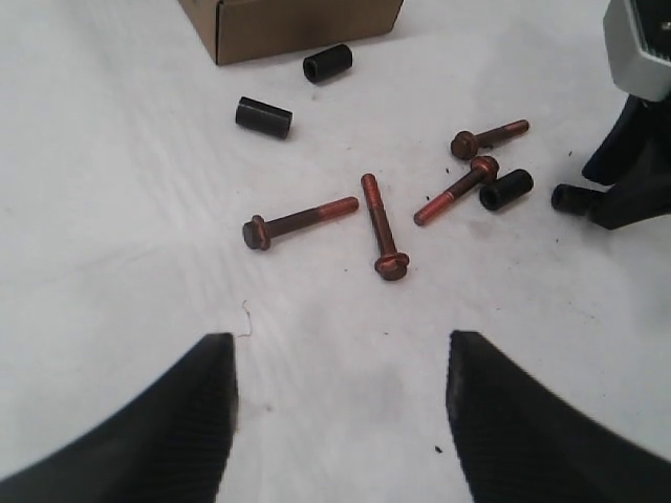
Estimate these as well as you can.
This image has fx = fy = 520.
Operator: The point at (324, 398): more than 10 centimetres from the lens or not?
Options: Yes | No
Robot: Yes
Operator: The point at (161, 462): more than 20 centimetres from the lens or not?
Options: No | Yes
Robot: No
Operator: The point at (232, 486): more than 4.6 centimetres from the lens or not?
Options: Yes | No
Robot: Yes
